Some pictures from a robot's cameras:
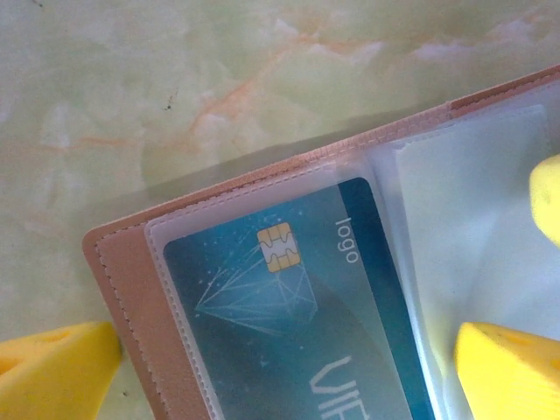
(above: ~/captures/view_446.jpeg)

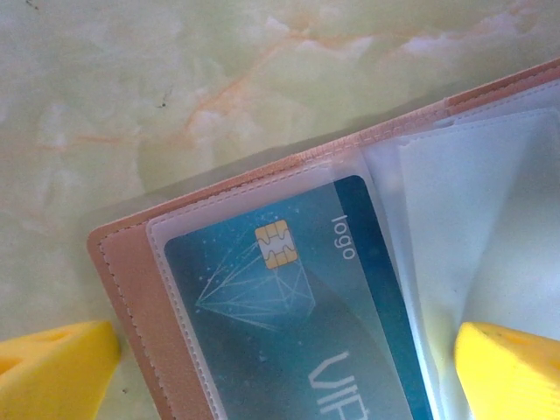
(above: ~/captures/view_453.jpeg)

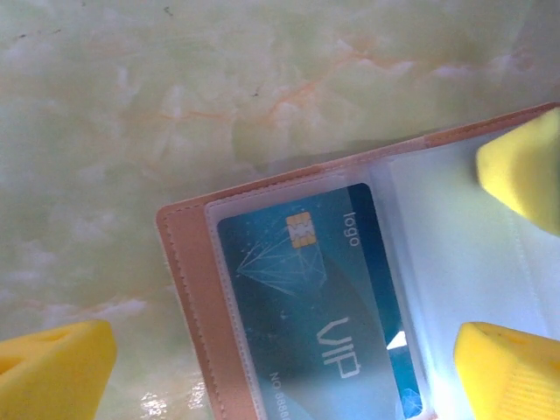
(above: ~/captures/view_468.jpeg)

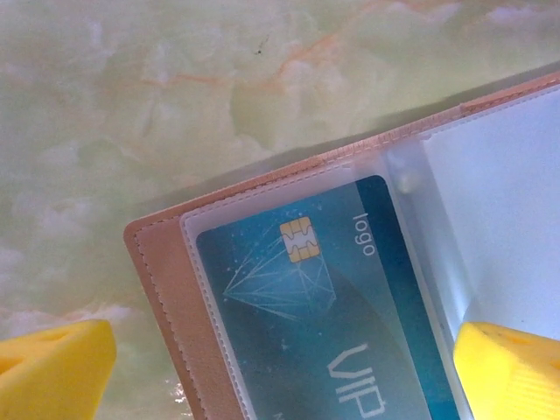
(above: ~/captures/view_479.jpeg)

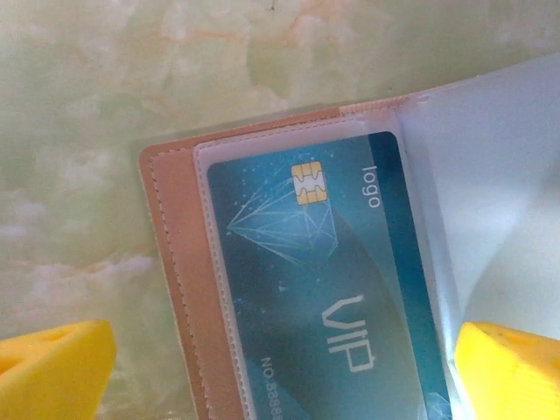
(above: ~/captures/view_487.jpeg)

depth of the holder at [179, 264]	101mm
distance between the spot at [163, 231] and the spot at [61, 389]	45mm
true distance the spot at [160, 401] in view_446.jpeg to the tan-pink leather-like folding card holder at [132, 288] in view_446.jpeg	31mm
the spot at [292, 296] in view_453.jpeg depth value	94mm
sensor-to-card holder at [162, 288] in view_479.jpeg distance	100mm
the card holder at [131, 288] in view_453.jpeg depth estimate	94mm
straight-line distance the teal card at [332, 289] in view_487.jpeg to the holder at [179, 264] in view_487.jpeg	45mm
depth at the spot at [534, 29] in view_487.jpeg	110mm
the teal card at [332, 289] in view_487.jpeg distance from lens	97mm
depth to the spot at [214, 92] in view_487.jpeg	104mm
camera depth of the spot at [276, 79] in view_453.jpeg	96mm
